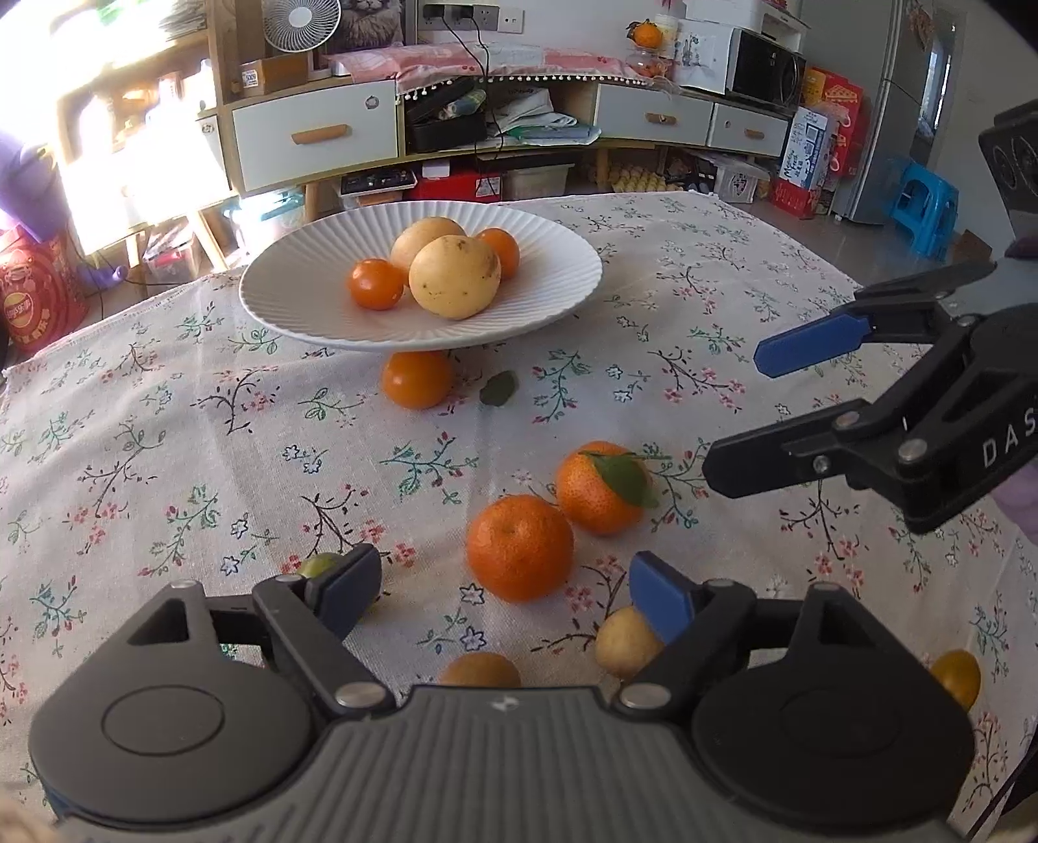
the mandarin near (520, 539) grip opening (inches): 1.4
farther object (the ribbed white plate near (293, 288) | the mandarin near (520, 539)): ribbed white plate
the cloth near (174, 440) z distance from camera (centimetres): 21.3
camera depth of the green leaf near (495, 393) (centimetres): 24.7
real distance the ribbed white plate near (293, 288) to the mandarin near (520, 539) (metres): 0.207
